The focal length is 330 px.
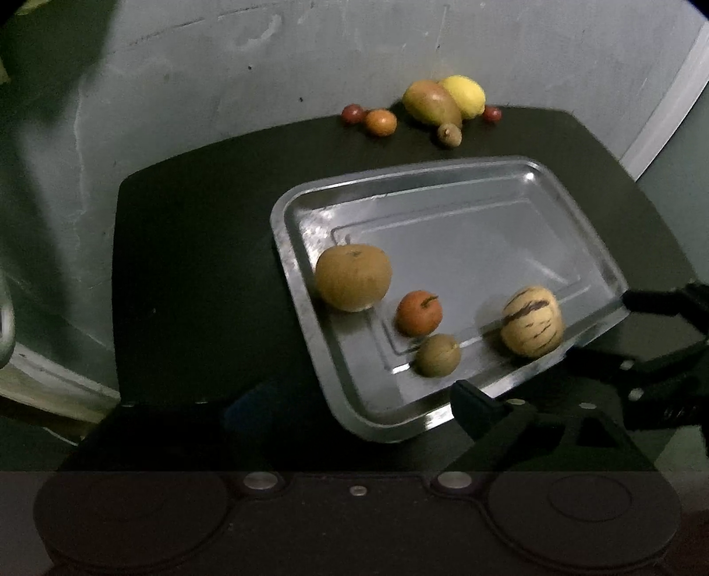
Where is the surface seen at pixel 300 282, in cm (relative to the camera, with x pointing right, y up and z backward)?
(-3.8, 1.3, -22.1)

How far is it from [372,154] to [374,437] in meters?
0.262

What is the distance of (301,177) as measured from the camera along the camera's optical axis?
0.285 metres

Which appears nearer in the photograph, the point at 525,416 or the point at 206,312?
the point at 525,416

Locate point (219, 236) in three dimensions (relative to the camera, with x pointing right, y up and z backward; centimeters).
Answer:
(-11.2, 5.3, -24.9)

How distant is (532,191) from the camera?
1.006 ft

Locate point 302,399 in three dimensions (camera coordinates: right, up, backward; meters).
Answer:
(-0.034, -0.063, -0.198)

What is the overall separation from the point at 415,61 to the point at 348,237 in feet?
0.806

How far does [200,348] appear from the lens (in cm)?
20.7

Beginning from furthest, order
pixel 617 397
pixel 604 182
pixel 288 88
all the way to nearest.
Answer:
pixel 604 182, pixel 288 88, pixel 617 397

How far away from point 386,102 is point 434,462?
1.254 feet

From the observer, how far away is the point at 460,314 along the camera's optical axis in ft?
0.765

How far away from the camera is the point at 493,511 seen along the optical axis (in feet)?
0.152

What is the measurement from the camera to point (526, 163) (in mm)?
308

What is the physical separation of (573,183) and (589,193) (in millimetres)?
27

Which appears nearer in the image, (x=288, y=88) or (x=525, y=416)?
(x=525, y=416)

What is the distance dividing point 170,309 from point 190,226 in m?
0.079

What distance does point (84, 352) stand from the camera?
0.452 metres

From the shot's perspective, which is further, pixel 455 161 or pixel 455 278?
pixel 455 161

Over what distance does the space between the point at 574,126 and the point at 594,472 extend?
59.0cm

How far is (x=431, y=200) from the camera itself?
0.926 ft

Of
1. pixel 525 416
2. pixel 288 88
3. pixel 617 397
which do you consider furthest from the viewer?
pixel 288 88

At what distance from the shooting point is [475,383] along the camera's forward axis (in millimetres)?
206
